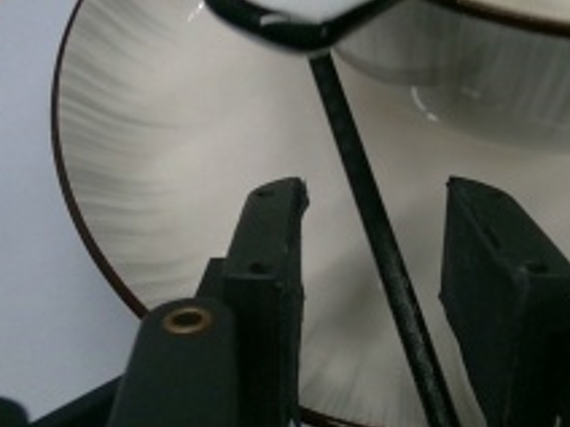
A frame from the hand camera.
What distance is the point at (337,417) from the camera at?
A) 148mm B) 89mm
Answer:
B
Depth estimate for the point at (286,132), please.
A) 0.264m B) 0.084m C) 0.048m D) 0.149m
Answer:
D
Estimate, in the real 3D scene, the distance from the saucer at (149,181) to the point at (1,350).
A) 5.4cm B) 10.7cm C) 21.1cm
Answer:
A
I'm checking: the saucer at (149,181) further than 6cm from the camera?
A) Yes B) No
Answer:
A
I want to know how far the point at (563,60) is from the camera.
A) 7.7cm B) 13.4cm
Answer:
A
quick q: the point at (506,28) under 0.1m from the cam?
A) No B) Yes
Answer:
B
